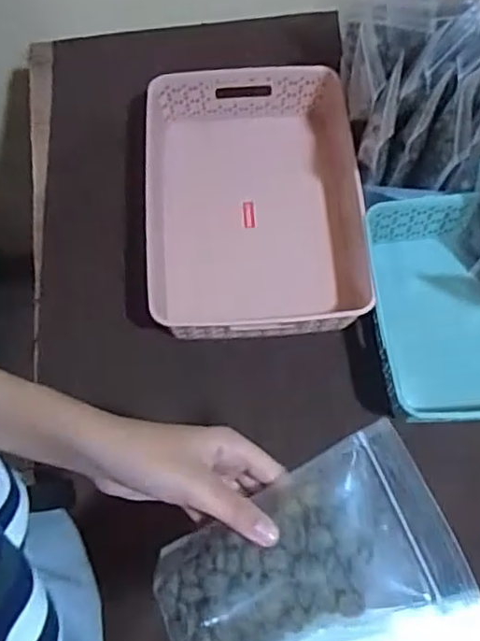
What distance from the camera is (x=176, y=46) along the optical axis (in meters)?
0.814

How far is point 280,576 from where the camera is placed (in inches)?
14.39

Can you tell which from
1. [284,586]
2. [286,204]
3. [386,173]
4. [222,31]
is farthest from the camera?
[222,31]

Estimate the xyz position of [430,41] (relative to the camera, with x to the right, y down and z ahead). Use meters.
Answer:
(0.200, -0.294, 0.628)

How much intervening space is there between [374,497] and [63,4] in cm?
98.1

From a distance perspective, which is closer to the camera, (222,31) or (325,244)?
(325,244)

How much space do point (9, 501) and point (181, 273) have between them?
0.370 m

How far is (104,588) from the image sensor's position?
0.584 metres

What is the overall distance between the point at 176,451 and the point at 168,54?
62.4cm

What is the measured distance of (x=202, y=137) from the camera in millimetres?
760

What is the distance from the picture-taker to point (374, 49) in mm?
672

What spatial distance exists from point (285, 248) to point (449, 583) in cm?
43.7

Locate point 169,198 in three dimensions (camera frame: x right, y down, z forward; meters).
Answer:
(-0.084, -0.148, 0.734)

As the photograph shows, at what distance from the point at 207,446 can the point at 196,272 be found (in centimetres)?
35.5

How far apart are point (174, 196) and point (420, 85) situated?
304 millimetres

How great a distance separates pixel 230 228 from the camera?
0.730 m

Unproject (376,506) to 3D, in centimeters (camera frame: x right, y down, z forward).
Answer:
(7.9, 10.6, 36.9)

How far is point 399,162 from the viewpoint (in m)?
0.654

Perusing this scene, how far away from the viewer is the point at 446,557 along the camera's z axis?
35.5 centimetres

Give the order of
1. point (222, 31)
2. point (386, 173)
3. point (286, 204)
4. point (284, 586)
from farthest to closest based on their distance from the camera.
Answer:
point (222, 31) > point (286, 204) > point (386, 173) > point (284, 586)

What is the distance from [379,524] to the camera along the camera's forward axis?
1.199ft
